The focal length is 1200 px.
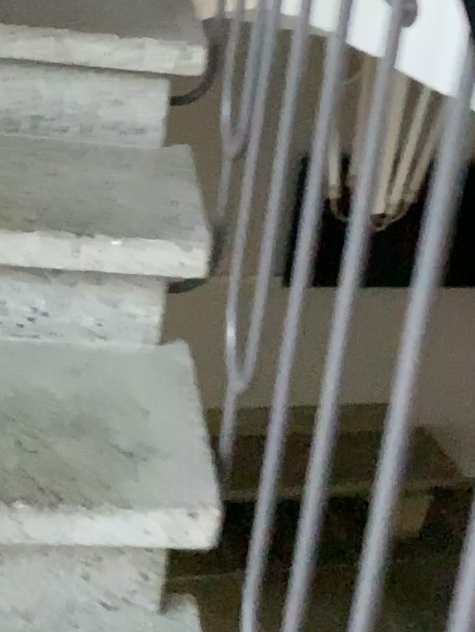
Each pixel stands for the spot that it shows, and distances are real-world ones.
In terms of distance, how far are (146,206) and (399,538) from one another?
0.79 meters

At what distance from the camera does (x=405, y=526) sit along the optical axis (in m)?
0.78

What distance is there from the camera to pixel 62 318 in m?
1.47

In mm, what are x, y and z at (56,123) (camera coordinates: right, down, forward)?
(-249, -265, 1634)

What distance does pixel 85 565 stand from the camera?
1.29m

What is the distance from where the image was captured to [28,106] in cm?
163

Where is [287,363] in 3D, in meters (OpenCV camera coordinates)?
(0.04, 0.04, 1.07)

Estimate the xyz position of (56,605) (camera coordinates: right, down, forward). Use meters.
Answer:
(-0.19, 0.30, 1.30)

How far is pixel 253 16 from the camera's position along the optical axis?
1.29 m

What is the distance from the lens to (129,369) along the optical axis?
1.44 meters

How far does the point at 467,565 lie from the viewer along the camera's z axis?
652 millimetres

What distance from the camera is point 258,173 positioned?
1.19 meters

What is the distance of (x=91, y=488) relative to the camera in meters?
1.24
